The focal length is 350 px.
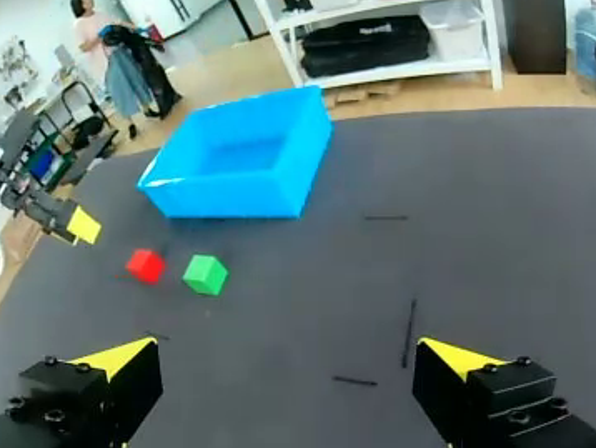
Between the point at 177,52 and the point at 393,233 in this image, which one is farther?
the point at 177,52

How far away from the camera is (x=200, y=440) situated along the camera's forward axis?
25.9cm

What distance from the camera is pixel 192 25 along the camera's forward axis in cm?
346.7

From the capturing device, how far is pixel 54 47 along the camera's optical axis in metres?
3.404

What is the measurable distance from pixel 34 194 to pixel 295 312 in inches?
11.17

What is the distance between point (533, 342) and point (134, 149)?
9.778 feet

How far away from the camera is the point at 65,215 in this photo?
299 mm

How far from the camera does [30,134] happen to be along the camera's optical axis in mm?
280

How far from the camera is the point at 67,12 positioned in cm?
336.8

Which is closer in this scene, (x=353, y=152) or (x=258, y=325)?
(x=258, y=325)

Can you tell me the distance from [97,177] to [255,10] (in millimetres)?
3219

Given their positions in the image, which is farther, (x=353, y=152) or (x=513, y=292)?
(x=353, y=152)

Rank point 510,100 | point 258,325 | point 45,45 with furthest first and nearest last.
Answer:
point 45,45
point 510,100
point 258,325

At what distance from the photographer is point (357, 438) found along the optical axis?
0.220 meters

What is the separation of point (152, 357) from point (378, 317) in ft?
0.697

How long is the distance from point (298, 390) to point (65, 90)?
4.553 meters

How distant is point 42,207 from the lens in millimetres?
284

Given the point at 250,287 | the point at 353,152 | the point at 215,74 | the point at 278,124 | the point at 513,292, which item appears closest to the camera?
the point at 513,292

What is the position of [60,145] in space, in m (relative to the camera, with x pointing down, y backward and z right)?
(-0.949, -3.512, -2.881)

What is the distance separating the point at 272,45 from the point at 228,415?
10.830 ft

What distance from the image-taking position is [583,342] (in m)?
0.189

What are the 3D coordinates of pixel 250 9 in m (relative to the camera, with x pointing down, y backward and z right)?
(-2.239, -3.167, -0.495)

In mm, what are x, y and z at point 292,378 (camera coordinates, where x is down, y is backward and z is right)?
(128, -272, -5)
